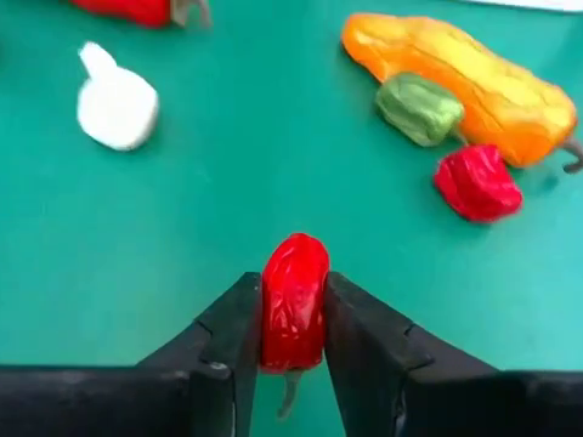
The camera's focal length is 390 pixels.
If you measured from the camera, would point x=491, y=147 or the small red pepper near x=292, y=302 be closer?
the small red pepper near x=292, y=302
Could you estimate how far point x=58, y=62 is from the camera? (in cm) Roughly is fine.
about 18 cm
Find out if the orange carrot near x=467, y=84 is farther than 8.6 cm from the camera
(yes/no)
yes
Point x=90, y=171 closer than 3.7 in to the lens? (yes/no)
no
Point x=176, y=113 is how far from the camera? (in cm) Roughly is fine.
about 18 cm
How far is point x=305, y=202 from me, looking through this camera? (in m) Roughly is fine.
about 0.17 m
